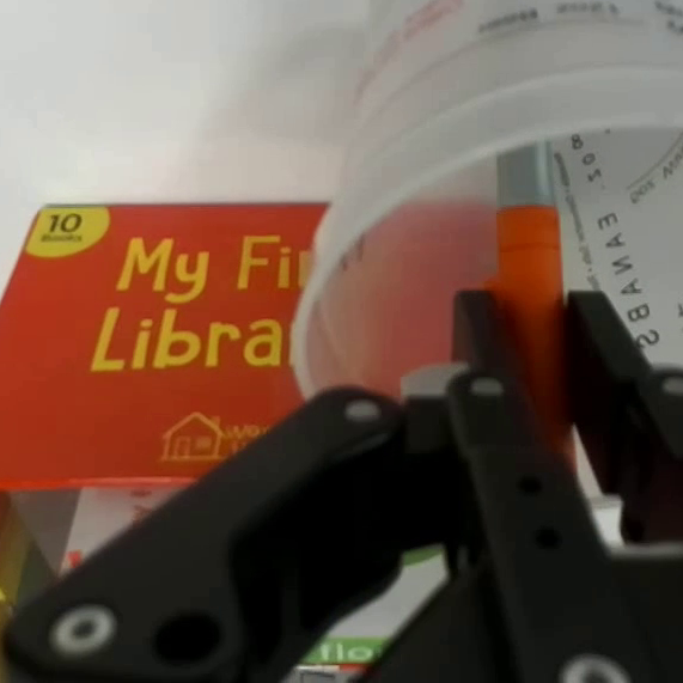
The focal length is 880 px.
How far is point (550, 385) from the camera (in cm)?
15.7
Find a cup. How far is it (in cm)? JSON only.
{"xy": [518, 14], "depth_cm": 13.8}
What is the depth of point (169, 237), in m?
0.251
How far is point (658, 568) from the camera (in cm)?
9.3
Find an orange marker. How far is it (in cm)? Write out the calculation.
Position in the image: (529, 245)
Edges: (500, 301), (563, 299)
Apparent size = √((563 − 500)² + (301 − 299)²) = 63 px
True size ≈ 1.2 cm
Distance from the camera = focal length × true size / apparent size = 880 × 1.2 / 63 = 16.8 cm
